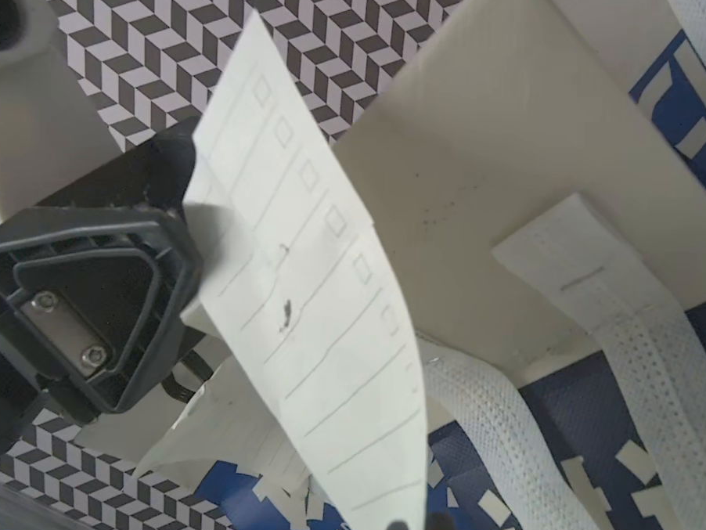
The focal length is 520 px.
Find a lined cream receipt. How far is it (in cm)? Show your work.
Position in the image: (301, 299)
Endpoints: (205, 113), (424, 512)
Span in pixels = sqrt((424 - 205)^2 + (512 - 113)^2) = 455 px
Physical span ≈ 9.4 cm
Depth = focal length * physical span / span in pixels = 520 * 9.4 / 455 = 10.7 cm
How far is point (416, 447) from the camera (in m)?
0.088
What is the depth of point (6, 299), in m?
0.160
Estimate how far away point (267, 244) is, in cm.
11.7
